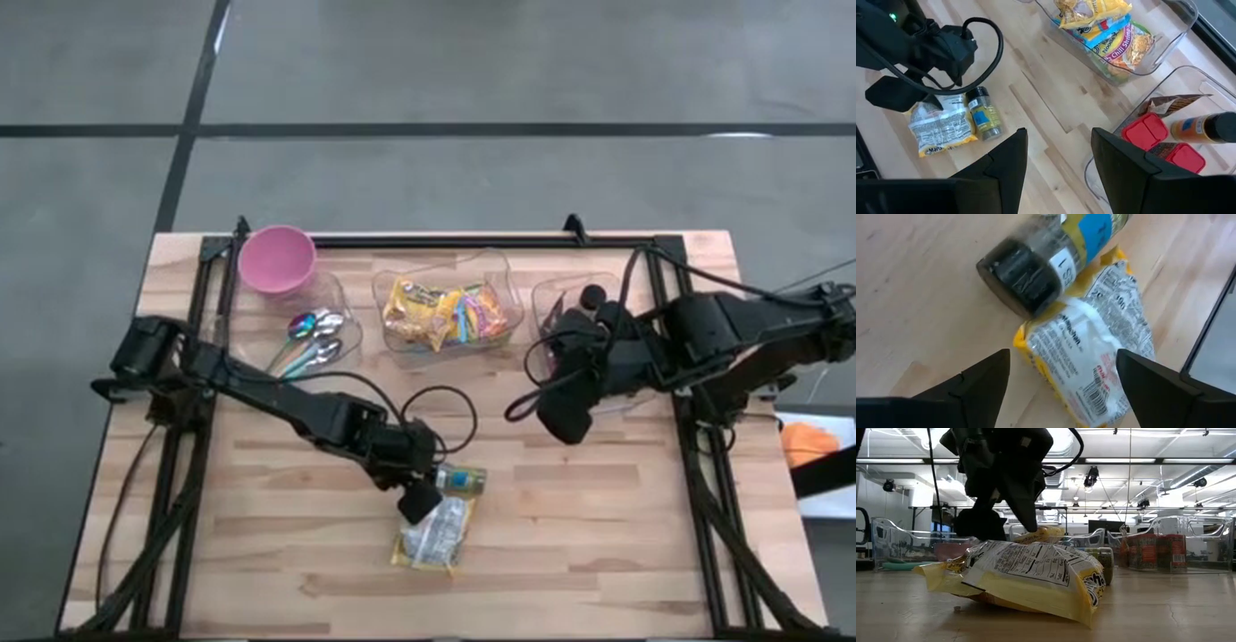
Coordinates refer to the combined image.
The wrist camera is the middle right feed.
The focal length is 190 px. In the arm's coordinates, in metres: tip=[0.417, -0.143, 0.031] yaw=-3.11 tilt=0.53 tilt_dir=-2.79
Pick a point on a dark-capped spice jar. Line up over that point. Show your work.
Dark-capped spice jar: at (1040, 262)
Going straight down, the gripper lands at: (1064, 356)
Error right in the image ≈ -0.015 m
Error up in the image ≈ 0.051 m
Image right, in the arm's axes = (cos(yaw), sin(yaw)) = (cos(-3.11), sin(-3.11)) = (-1.000, -0.032)
Image up, in the arm's axes = (-sin(yaw), cos(yaw)) = (0.032, -1.000)
Move = error right · image right + error up · image up = -0.015 · (-1.000, -0.032) + 0.051 · (0.032, -1.000) = (0.017, -0.051) m
New position = tip + move = (0.417, -0.143) + (0.017, -0.051) = (0.434, -0.194) m
Distance to move = √(0.017² + (-0.051)²) = 0.054 m
Lined up to begin with (within 0.02 m)? 0.054 ≥ 0.02, so no
